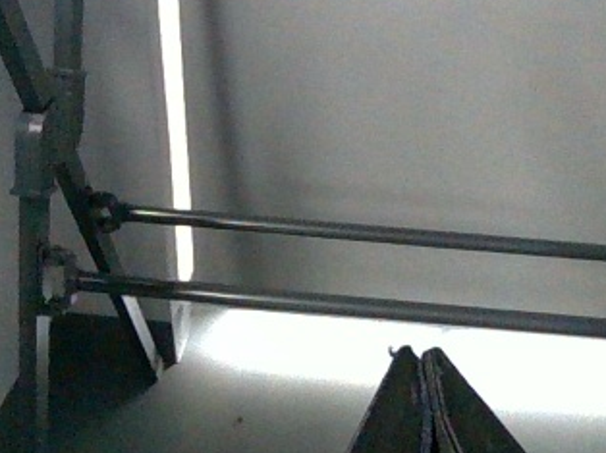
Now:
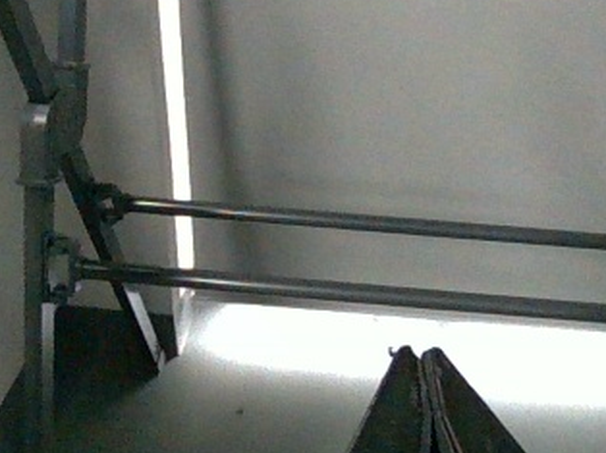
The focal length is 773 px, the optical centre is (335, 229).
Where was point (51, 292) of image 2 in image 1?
[46, 304]
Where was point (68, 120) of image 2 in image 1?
[64, 129]
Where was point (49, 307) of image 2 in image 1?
[44, 319]
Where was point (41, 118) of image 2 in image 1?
[36, 127]
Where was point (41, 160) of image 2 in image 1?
[36, 170]
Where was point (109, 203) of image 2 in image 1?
[106, 212]
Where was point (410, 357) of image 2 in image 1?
on the gripper
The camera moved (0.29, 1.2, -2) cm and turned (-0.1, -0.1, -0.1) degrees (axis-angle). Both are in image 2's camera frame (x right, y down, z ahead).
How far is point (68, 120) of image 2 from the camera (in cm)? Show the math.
Same point in image 1: (64, 129)
Lens distortion: small
With the camera's turn undone = (64, 129) rotated by (0.1, 0.1, 0.1) degrees = (66, 127)
Shift in y = 127 − 120 = 7 px, too small to triangulate
Depth by eye ≈ 99.1 cm
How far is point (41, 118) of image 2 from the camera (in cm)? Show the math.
Same point in image 1: (36, 127)
Lens distortion: small
With the camera's turn undone = (36, 127) rotated by (0.1, 0.1, 0.1) degrees = (38, 125)
Shift in y = 125 − 118 = 7 px, too small to triangulate
Depth by eye ≈ 92.8 cm
